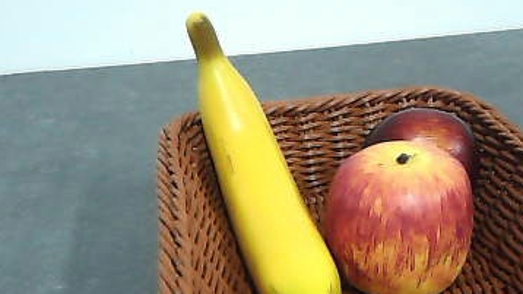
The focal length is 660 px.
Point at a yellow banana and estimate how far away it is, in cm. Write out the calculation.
Location: (263, 190)
Endpoints: (222, 196), (287, 165)
Size in pixels = √((287 - 222)² + (196 - 165)²) = 72 px
Physical size ≈ 3.8 cm
Distance = focal length · physical size / size in pixels = 660 · 3.8 / 72 = 34.8 cm
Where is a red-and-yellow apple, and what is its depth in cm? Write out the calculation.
Location: (401, 217)
Endpoints: (323, 220), (472, 220)
Size in pixels = 472 - 323 = 149 px
Physical size ≈ 6.8 cm
Distance = focal length · physical size / size in pixels = 660 · 6.8 / 149 = 30.1 cm
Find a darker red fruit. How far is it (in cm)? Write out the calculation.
Location: (427, 127)
Endpoints: (382, 122), (474, 146)
Size in pixels = √((474 - 382)² + (146 - 122)²) = 95 px
Physical size ≈ 5.0 cm
Distance = focal length · physical size / size in pixels = 660 · 5.0 / 95 = 34.7 cm
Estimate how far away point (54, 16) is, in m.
0.65
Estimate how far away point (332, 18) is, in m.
0.70
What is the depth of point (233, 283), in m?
0.32
